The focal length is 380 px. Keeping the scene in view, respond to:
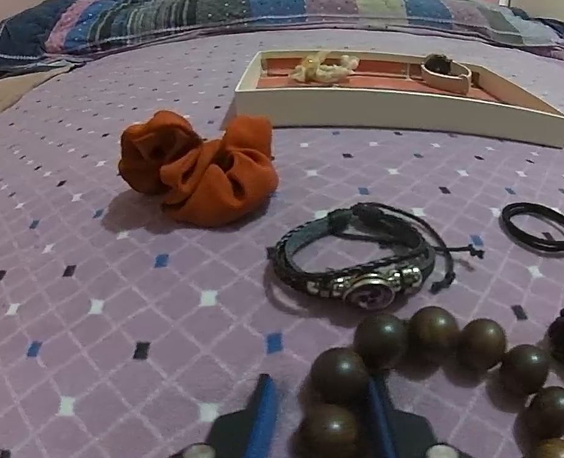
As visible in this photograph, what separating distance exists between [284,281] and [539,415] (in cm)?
11.4

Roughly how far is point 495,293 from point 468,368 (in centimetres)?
4.7

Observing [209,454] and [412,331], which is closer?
[209,454]

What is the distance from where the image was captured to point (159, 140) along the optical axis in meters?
0.181

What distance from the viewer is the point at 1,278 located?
0.567ft

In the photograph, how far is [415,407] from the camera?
0.113 meters

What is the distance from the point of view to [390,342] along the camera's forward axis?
11.7 centimetres

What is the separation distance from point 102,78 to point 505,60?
940 millimetres

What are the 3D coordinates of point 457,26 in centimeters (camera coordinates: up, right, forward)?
(72.0, 56.9, 106.5)

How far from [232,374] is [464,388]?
0.084 metres

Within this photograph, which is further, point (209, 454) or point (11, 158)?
point (11, 158)

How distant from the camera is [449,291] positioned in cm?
15.3

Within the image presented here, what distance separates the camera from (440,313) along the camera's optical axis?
0.403ft

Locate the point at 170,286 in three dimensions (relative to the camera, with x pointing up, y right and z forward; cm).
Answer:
(-2.4, -5.0, 16.3)

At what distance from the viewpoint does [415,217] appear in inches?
7.51

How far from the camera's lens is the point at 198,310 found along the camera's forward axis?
0.150 m

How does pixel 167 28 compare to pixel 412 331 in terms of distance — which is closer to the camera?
pixel 412 331
